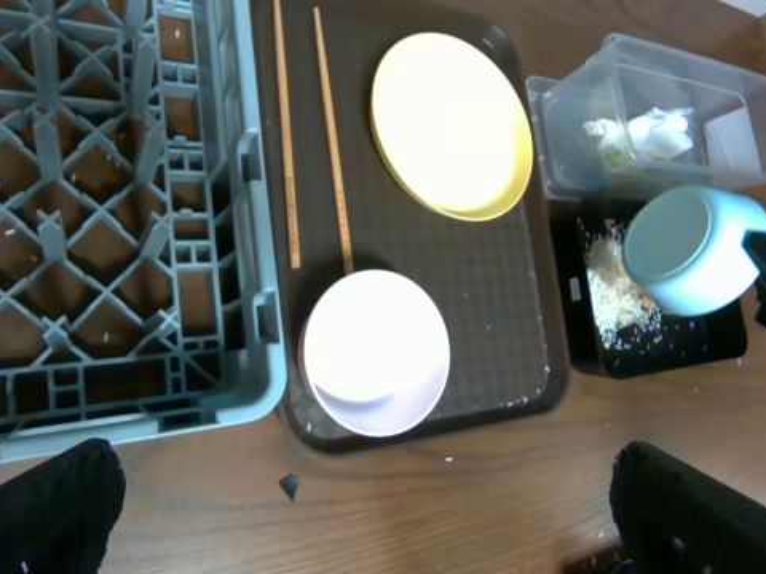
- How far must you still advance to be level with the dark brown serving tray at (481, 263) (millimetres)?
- 384 mm
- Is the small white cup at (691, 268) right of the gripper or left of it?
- Right
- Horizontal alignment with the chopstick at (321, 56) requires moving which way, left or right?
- Left
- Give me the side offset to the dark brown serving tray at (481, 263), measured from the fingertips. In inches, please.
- Right: 4.6 in
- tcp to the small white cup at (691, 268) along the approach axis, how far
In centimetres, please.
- 30.8 cm
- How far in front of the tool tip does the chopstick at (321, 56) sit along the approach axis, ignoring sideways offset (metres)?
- 0.417 m
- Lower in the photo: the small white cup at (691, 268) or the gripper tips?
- The gripper tips
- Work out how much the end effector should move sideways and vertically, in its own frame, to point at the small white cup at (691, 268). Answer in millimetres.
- Right: 267 mm / down: 96 mm
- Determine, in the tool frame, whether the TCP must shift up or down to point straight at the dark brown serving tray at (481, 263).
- Down
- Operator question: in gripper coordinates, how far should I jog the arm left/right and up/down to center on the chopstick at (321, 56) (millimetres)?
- Left: 33 mm / up: 55 mm
